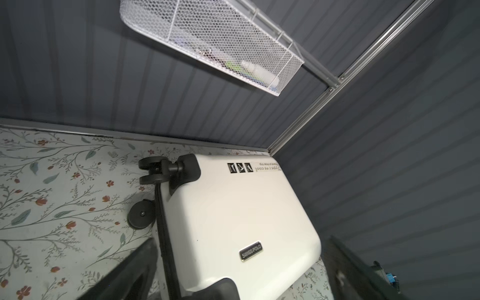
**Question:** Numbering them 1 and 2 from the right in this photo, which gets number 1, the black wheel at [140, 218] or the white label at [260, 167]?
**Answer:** the white label

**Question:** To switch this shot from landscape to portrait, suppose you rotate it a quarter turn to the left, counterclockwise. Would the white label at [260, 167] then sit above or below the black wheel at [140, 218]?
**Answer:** above

